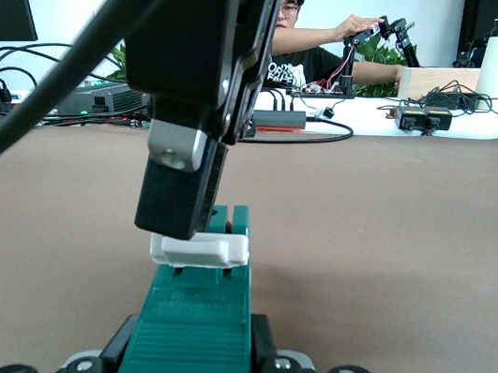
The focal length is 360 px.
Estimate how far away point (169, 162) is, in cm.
12.1
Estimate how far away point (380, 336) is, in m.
0.173
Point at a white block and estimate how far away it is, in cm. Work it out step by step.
Location: (201, 250)
Edges: (150, 247), (249, 252)
Size in the image = √((249 - 150)² + (252 - 247)²) = 99 px
Real size ≈ 4.0 cm
Distance from the camera = focal length × real size / size in the image = 360 × 4.0 / 99 = 14.5 cm
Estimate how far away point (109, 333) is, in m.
0.175
